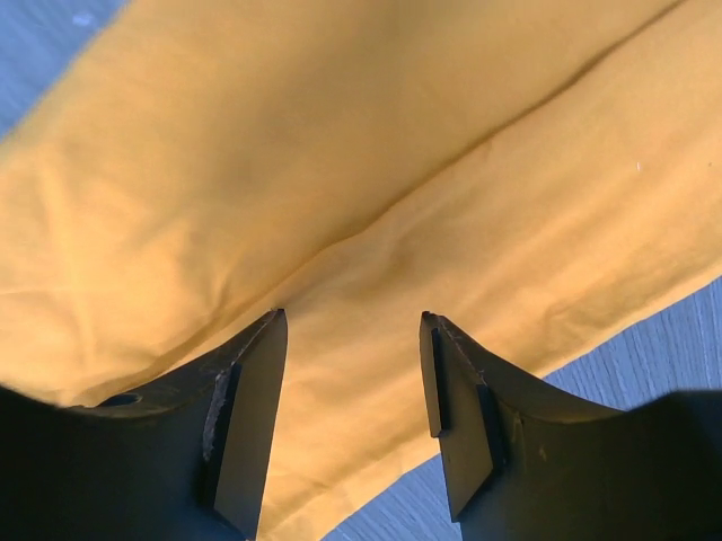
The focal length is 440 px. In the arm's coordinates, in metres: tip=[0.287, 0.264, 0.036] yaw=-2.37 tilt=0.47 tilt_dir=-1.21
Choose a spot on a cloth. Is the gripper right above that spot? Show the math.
Cloth: at (500, 166)
Spot straight below the gripper: (344, 293)
Gap right in the picture ≈ 0.056 m
Gap up in the picture ≈ 0.047 m
Picture right, in the arm's axes = (cos(yaw), sin(yaw)) = (cos(-2.37), sin(-2.37)) = (-0.717, -0.697)
Picture up, in the arm's axes = (-sin(yaw), cos(yaw)) = (0.697, -0.717)
Move = gap right · picture right + gap up · picture up = 0.056 · (-0.717, -0.697) + 0.047 · (0.697, -0.717) = (-0.007, -0.073) m
New position = tip + move = (0.287, 0.264) + (-0.007, -0.073) = (0.280, 0.191) m
Distance to move = √((-0.007)² + (-0.073)²) = 0.073 m
Lined up (within 0.02 m)? 0.073 ≥ 0.02, so no
